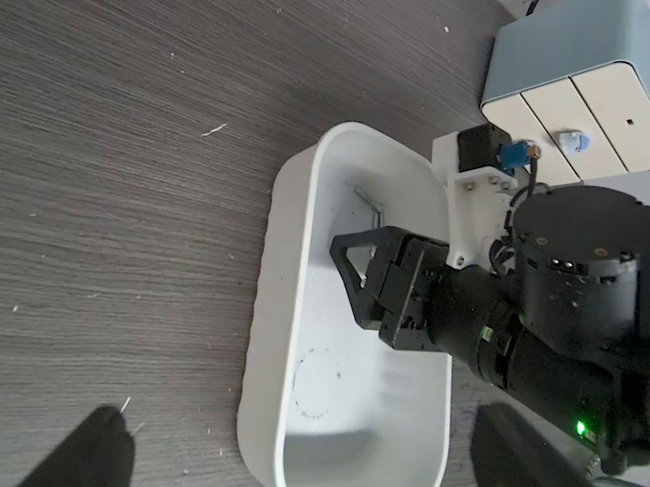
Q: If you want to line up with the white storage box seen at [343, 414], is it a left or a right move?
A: right
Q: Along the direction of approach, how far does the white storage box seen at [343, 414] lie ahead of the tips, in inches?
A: 7.1
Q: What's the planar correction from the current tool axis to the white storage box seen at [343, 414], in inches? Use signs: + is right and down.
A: (1.7, 9.1)
